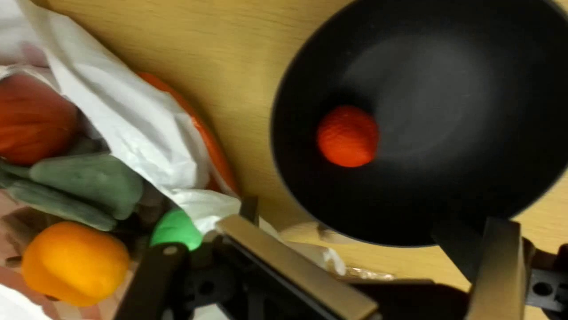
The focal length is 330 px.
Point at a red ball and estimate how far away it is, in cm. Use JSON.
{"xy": [348, 136], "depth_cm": 21.8}
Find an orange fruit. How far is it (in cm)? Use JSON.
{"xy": [75, 264], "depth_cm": 23.7}
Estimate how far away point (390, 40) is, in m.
0.215
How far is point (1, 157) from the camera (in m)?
0.232
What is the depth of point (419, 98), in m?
0.234
